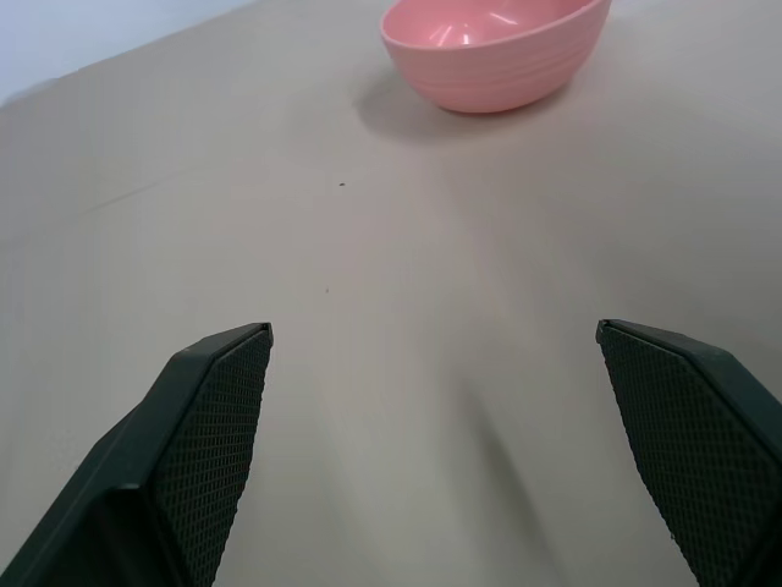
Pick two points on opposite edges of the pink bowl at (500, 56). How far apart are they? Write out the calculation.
Real size ≈ 10.8 cm
Edges: (391, 56), (587, 56)
Size in pixels = 587 - 391 = 196 px
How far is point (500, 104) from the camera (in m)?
0.274
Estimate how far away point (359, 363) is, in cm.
19.3
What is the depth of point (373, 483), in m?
0.158
